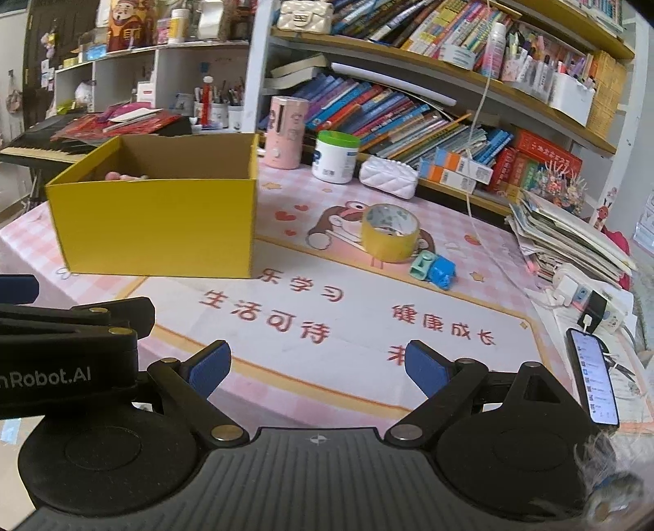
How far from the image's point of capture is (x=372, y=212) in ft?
1.53

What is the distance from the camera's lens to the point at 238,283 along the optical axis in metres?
0.34

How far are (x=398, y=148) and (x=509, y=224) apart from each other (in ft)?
1.16

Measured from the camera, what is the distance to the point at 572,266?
16.86 inches

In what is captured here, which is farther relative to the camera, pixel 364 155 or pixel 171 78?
pixel 171 78

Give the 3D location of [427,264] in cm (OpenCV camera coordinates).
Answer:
(16.2, -1.1, 42.3)

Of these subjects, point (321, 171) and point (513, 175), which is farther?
point (513, 175)

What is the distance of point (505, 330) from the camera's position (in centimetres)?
35.3

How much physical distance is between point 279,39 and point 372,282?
2.306ft

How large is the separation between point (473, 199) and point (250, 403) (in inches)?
27.21

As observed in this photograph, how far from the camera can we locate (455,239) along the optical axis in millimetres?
545

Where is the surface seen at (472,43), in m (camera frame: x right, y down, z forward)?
(0.386, -0.561, 0.519)

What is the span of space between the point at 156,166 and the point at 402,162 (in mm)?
596

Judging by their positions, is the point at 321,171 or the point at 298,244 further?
the point at 321,171

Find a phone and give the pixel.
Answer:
(595, 378)

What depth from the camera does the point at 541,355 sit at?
0.32m

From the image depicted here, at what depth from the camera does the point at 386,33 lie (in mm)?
576

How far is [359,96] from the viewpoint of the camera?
0.69 m
